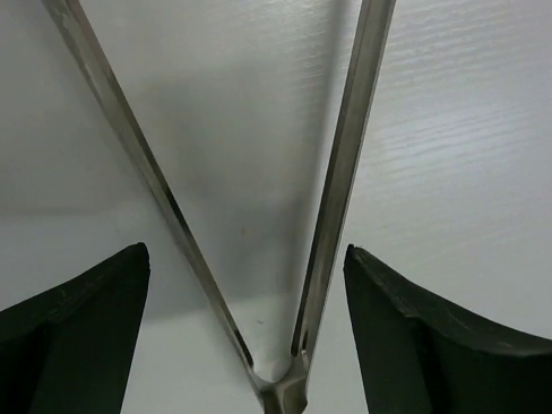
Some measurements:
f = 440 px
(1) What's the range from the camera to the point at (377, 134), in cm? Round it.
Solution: 17 cm
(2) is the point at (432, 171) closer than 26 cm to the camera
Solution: Yes
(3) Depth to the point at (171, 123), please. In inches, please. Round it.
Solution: 6 in
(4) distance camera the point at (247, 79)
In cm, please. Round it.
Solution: 15 cm
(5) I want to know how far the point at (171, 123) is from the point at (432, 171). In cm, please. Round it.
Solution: 10 cm
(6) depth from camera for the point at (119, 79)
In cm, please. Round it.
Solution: 14 cm
